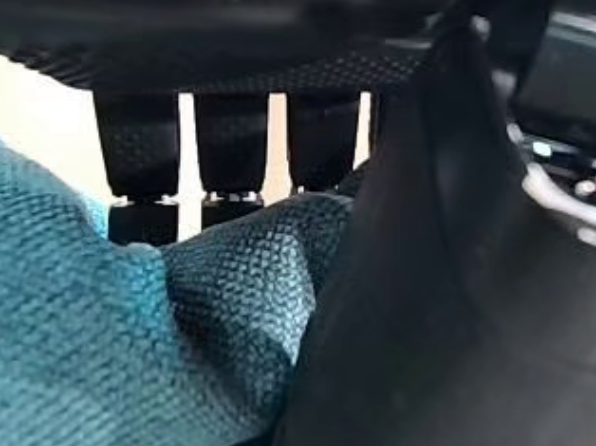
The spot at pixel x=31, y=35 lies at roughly 6.9 cm from the camera.
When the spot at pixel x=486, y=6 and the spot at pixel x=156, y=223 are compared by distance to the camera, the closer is the spot at pixel x=486, y=6.
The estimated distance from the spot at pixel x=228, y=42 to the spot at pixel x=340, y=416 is 5.3 cm.
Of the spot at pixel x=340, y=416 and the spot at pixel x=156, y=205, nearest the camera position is the spot at pixel x=340, y=416.
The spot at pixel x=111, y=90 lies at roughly 8.2 cm from the camera.
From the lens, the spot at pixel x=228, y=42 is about 7.2 cm away.
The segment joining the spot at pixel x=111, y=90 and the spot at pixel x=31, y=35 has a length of 1.5 cm.
